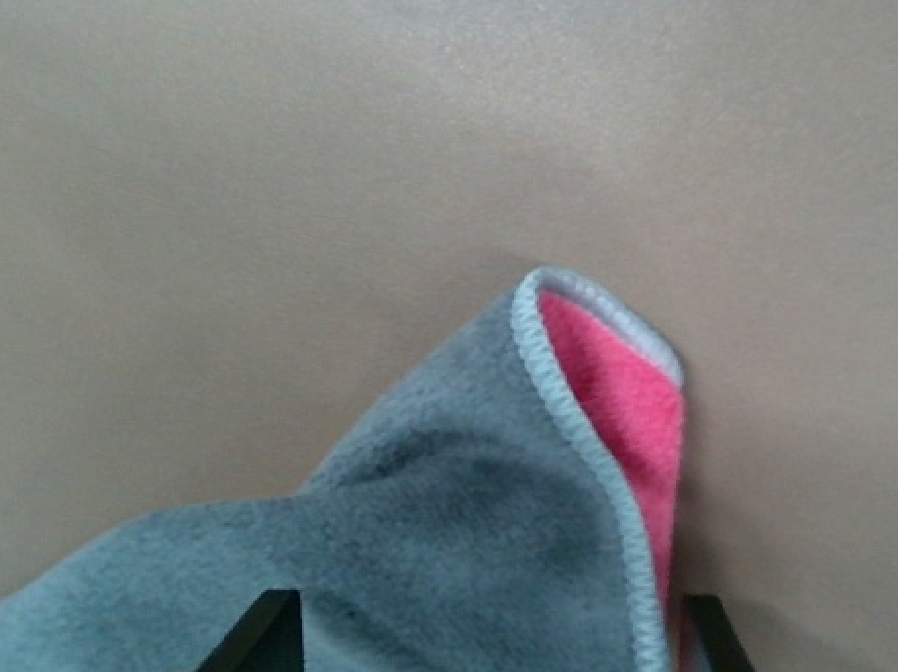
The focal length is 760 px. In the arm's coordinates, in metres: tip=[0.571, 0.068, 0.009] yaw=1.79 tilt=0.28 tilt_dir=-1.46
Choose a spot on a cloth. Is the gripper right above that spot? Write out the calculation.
Cloth: at (467, 576)
Spot straight below the gripper: (497, 617)
Error right in the picture ~ -0.004 m
Error up in the picture ~ 0.012 m
Picture right, in the arm's axes = (cos(yaw), sin(yaw)) = (cos(1.79), sin(1.79)) = (-0.217, 0.976)
Picture up, in the arm's axes = (-sin(yaw), cos(yaw)) = (-0.976, -0.217)
Move = error right * picture right + error up * picture up = -0.004 * (-0.217, 0.976) + 0.012 * (-0.976, -0.217) = (-0.011, -0.007) m
New position = tip + move = (0.571, 0.068) + (-0.011, -0.007) = (0.560, 0.061) m
Length of the move = sqrt((-0.011)**2 + (-0.007)**2) = 0.013 m
Lined up (within 0.02 m)? 0.013 < 0.02, so yes
